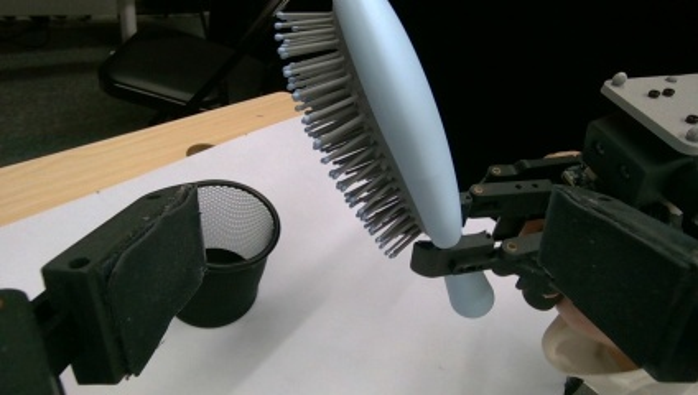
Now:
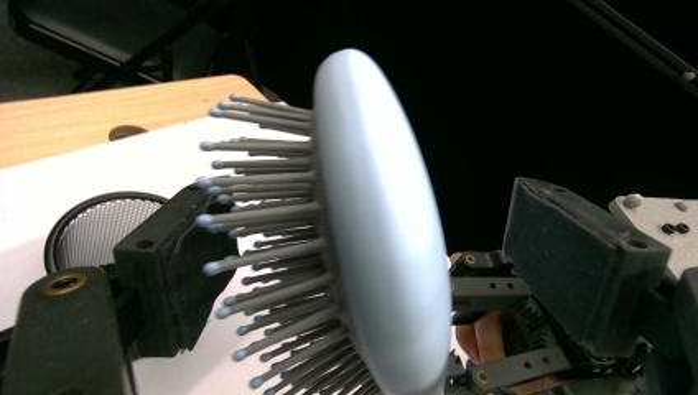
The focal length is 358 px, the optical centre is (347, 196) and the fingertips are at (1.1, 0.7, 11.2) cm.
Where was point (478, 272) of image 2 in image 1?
[504, 178]
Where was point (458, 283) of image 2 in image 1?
[486, 187]
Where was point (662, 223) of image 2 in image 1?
[648, 90]
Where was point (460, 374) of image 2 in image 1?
[492, 251]
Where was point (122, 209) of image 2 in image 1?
[206, 195]
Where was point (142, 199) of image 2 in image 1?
[221, 186]
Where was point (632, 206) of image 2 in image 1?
[619, 83]
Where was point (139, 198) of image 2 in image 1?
[218, 184]
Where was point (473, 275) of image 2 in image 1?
[499, 181]
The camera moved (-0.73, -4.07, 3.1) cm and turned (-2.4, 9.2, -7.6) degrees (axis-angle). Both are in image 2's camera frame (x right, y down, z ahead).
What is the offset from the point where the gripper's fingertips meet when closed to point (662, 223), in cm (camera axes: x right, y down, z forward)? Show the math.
In image 1: (648, 90)
Lens distortion: small
Corrected for the turn = (648, 90) rotated by (2.4, -9.2, 7.6) degrees = (574, 120)
Shift in y = 120 − 223 = -103 px
Pixels from centre = 120 − 196 = -76 px
Depth = (focal length × move down − pixels from centre × move ahead) ÷ shift = (358 × (-4.07) − (-76) × 3.1) ÷ (-103) = (-1457.06 − (-235.6)) ÷ (-103) = -1221.46 ÷ (-103) = 11.9 cm
Right of the camera = (x − centre x) × depth ÷ focal length = (662 − 347) × 11.9 ÷ 358 = 10.5 cm
Down from the camera = (y − centre y) × depth ÷ focal length = (223 − 196) × 11.9 ÷ 358 = 0.9 cm
From the fingertips = (right, down, depth) − fingertips = (10.5, 0.9, 11.9) − (1.1, 0.7, 11.2) = (9.4, 0.2, 0.7) cm
Between the fingers? no
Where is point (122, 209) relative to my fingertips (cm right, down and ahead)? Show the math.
In image 1: (206, 195)
Lens distortion: small
Corrected for the turn = (206, 195) rotated by (2.4, -9.2, 7.6) degrees = (137, 155)
Shift in y = 155 − 209 = -54 px
Pixels from centre = 155 − 196 = -41 px
Depth = (focal length × move down − pixels from centre × move ahead) ÷ shift = (358 × (-4.07) − (-41) × 3.1) ÷ (-54) = (-1457.06 − (-127.1)) ÷ (-54) = -1329.96 ÷ (-54) = 24.6 cm
Right of the camera = (x − centre x) × depth ÷ focal length = (122 − 347) × 24.6 ÷ 358 = -15.5 cm
Down from the camera = (y − centre y) × depth ÷ focal length = (209 − 196) × 24.6 ÷ 358 = 0.9 cm
From the fingertips = (right, down, depth) − fingertips = (-15.5, 0.9, 24.6) − (1.1, 0.7, 11.2) = (-16.6, 0.2, 13.4) cm
Between the fingers? no
